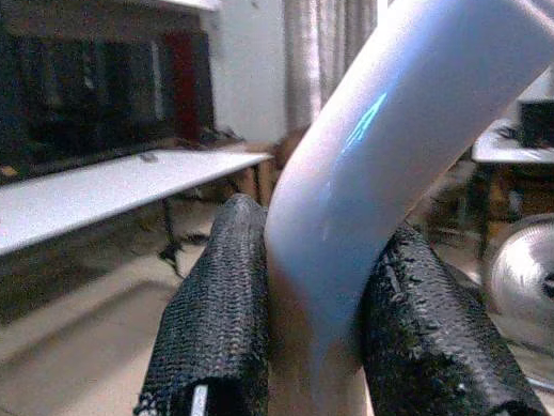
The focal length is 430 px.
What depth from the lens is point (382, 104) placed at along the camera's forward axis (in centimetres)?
6.6

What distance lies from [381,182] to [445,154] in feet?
0.039

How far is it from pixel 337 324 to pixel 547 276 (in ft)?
4.319

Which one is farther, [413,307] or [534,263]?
[534,263]

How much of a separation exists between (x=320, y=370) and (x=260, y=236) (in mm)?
26

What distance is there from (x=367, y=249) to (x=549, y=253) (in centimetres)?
132.8

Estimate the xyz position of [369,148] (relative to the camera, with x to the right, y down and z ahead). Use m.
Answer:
(0.014, -0.009, 0.067)

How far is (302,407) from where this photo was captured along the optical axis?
0.083 metres

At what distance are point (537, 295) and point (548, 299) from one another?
0.025 meters

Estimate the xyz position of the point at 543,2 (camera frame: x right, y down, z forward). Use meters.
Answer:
(0.043, -0.033, 0.068)

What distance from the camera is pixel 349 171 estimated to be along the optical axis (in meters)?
0.068

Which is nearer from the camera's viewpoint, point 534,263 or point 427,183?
point 427,183

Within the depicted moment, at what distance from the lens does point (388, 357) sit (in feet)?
0.207

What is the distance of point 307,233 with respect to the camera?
0.231 ft

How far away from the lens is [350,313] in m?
0.074

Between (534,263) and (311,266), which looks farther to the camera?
(534,263)

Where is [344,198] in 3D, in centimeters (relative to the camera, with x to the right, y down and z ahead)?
(1.1, -0.2, 6.8)

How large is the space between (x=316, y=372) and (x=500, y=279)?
4.338ft

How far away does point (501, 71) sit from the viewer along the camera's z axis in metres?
0.065

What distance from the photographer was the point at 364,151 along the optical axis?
0.067m

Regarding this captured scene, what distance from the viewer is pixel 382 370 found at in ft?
0.213
